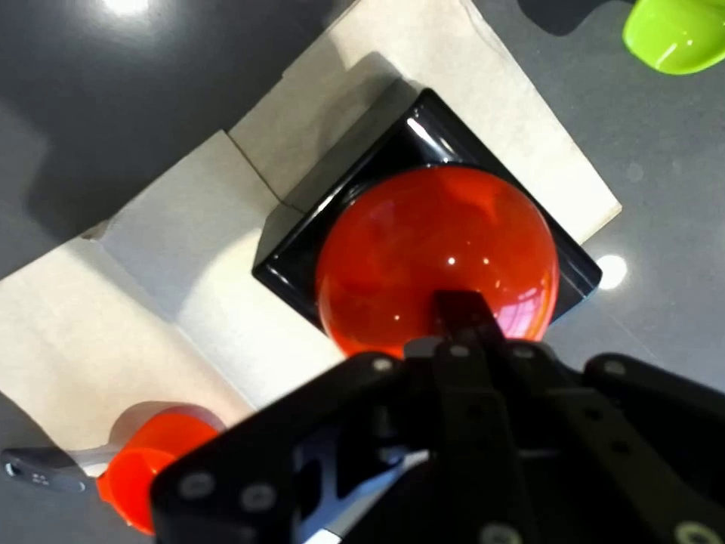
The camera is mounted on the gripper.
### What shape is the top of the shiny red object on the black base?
It is a rounded dome.

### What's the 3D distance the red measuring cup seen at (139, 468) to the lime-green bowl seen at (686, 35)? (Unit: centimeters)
Roughly 31.4 cm.

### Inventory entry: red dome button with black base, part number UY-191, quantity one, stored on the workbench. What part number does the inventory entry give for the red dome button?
The part number given is UY-191.

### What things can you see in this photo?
I can see a red dome on a black base, a flattened piece of cardboard, an orange-red cup, a lime-green cup or bowl, an item with a dark handle, and a black gripper, all on or above a dark grey surface.

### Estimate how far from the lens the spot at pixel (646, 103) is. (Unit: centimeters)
Estimated at 27.0 cm.

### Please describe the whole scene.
A black gripper reaches over a shiny red dome set in a black square base, which sits on a creased sheet of light brown cardboard. The cardboard lies on a dark grey surface that reflects bright lights. An orange-red cup is at the lower left, and part of a lime-green cup or bowl shows at the upper right.

